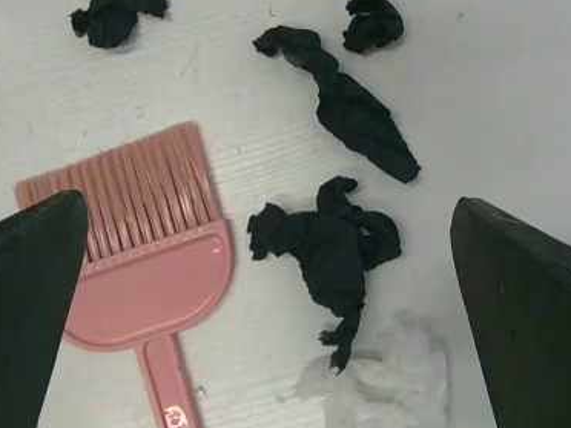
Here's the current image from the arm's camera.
Query: Would tapping the handle from the right move it closer to the middle of the image?
Result: no
Query: To close the horizontal gap between the handle and the gripper by moving only the handle, should it be shifted left or right?
Result: right
